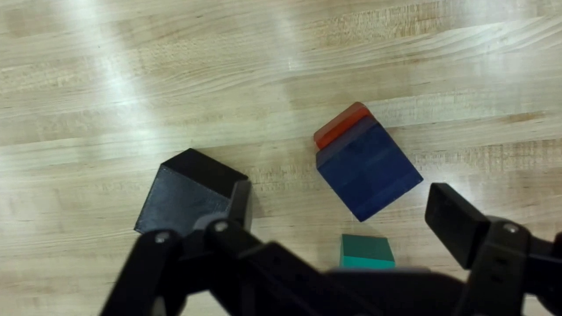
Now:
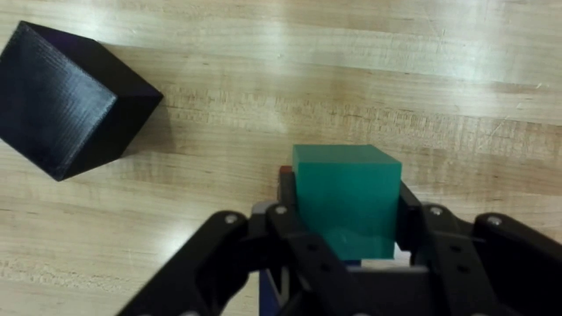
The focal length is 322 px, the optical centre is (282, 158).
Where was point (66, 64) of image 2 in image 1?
[197, 185]
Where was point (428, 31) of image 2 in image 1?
[444, 88]
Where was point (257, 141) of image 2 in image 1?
[325, 196]
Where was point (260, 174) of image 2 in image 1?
[332, 220]
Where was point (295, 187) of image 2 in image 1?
moved
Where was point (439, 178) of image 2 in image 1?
[478, 197]
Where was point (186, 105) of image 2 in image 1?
[266, 180]
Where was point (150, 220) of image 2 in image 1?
hidden
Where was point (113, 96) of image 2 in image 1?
[229, 201]
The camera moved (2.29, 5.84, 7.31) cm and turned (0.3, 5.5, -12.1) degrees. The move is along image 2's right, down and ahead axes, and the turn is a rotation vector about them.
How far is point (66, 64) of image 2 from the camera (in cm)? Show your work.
Same point in image 1: (197, 185)
Lens distortion: small
Corrected for the turn = (197, 185) rotated by (-0.3, -5.5, 12.1) degrees = (159, 165)
Parallax in y = 165 - 64 = 101 px
Pixels from centre = 165 - 158 = 7 px
Depth = (focal length * move down - pixels from centre * move ahead) / parallax = (322 * 5.84 - 7 * 7.31) / 101 = (1880.48 - 51.17) / 101 = 1829.31 / 101 = 18.1 cm
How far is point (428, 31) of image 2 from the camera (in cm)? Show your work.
Same point in image 1: (444, 88)
Lens distortion: small
Corrected for the turn = (444, 88) rotated by (-0.3, -5.5, 12.1) degrees = (417, 124)
Parallax in y = 124 - 31 = 93 px
Pixels from centre = 124 - 158 = -34 px
Depth = (focal length * move down - pixels from centre * move ahead) / parallax = (322 * 5.84 - (-34) * 7.31) / 93 = (1880.48 - (-248.54)) / 93 = 2129.02 / 93 = 22.9 cm
